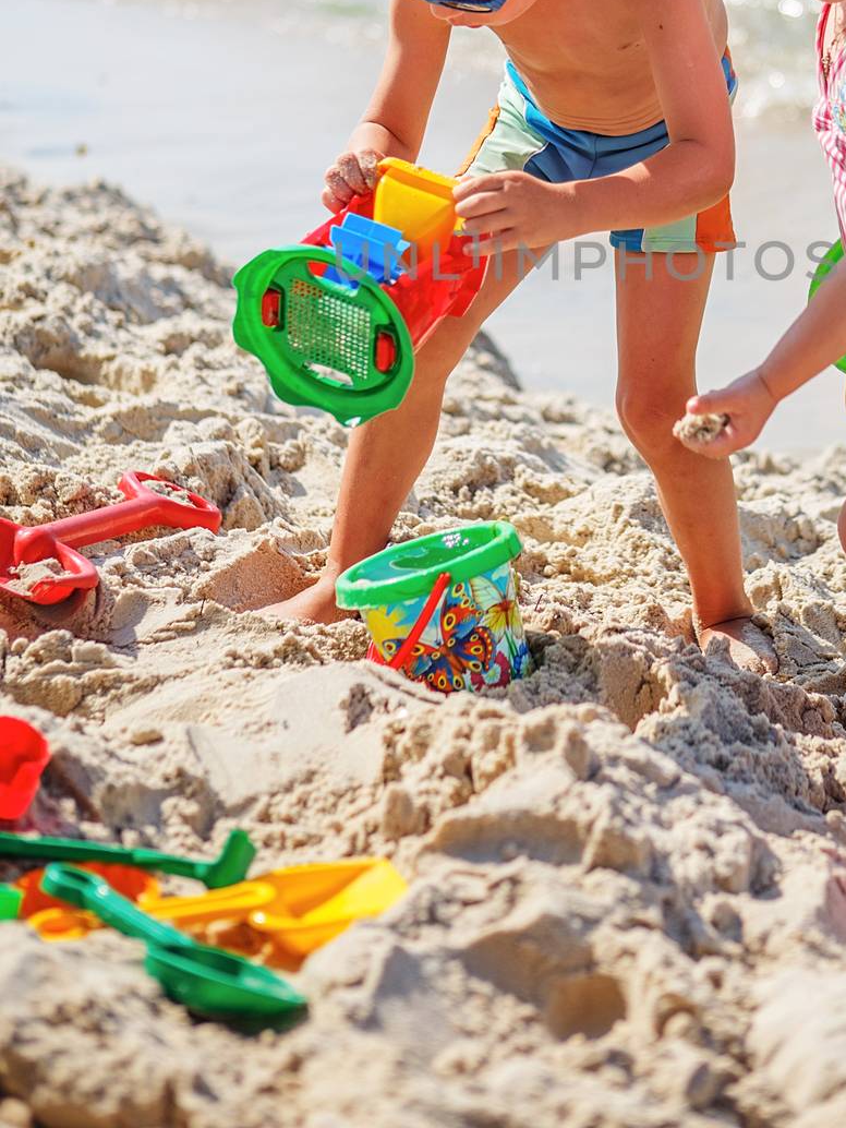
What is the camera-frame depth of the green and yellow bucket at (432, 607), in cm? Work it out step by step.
Edge pixels: (338, 607), (519, 607)
Actual size across the line of sight ≈ 14.4 cm
Size in pixels = 519 - 338 = 181 px
Focal length ≈ 5490 px
Distance from the camera = focal length · actual size / size in pixels = 5490 · 14.4 / 181 = 436.8 cm
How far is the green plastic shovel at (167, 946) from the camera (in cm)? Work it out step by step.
Edge pixels: (41, 879), (293, 1017)
Actual size across the line of sight ≈ 20.3 cm
Size in pixels = √((293 - 41)² + (1017 - 879)²) = 287 px
Distance from the camera = focal length · actual size / size in pixels = 5490 · 20.3 / 287 = 388.3 cm
